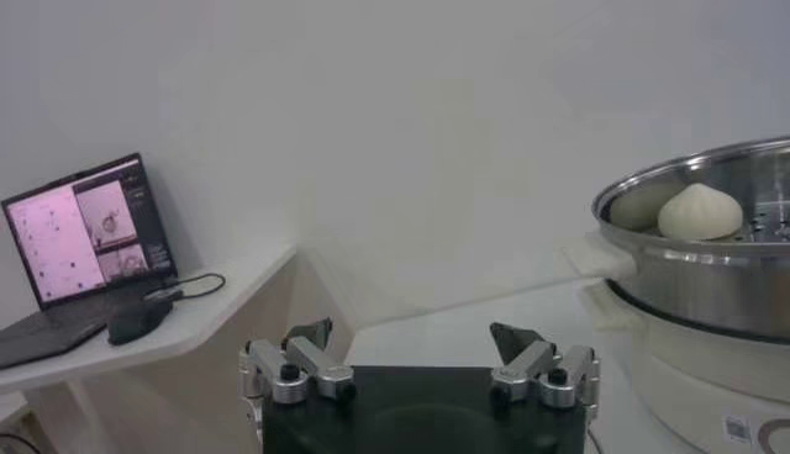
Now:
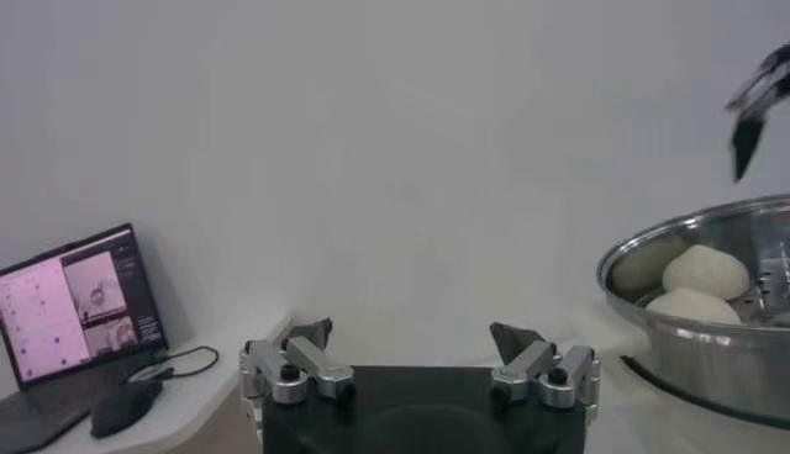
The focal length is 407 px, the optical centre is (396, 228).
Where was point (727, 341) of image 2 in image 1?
[714, 259]
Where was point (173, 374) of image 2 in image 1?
[182, 295]
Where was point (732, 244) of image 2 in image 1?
[731, 186]
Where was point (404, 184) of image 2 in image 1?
[410, 122]
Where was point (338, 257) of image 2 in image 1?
[342, 193]
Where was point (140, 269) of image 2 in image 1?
[149, 199]
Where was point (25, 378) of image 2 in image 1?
[44, 299]
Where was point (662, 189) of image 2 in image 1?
[669, 135]
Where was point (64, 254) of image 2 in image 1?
[75, 182]
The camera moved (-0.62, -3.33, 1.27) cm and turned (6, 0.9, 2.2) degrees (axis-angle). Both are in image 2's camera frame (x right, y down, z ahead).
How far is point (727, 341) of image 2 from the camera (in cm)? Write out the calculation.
In image 1: (714, 259)
Lens distortion: small
Without the rotation = (714, 259) rotated by (-6, -0.9, -2.2) degrees = (709, 290)
Disparity in y = 290 - 341 = -51 px
Pixels from centre = 290 - 228 = 62 px
Depth = (focal length × move down - pixels from centre × move ahead) / disparity = (407 × (-3.33) - 62 × 1.27) / (-51) = (-1355.31 - 78.74) / (-51) = -1434.05 / (-51) = 28.1 cm
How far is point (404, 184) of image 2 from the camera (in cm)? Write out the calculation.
In image 1: (410, 122)
Lens distortion: small
Without the rotation = (410, 122) rotated by (-6, -0.9, -2.2) degrees = (400, 166)
Disparity in y = 166 - 184 = -18 px
Pixels from centre = 166 - 228 = -62 px
Depth = (focal length × move down - pixels from centre × move ahead) / disparity = (407 × (-3.33) - (-62) × 1.27) / (-18) = (-1355.31 - (-78.74)) / (-18) = -1276.57 / (-18) = 70.9 cm
